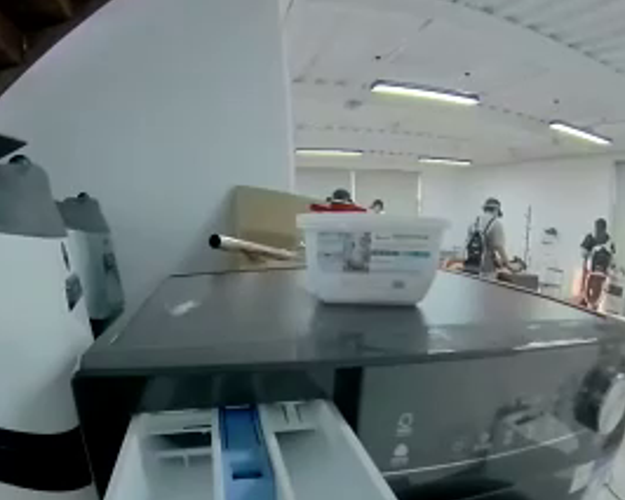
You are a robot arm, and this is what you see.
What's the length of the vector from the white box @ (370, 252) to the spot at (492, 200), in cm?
~442 cm

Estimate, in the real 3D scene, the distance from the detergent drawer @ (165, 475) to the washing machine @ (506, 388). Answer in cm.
~27 cm

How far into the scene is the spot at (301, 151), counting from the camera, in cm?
~509 cm

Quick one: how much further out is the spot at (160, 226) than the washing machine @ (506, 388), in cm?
~124 cm

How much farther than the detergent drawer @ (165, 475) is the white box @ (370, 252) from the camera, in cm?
~22 cm

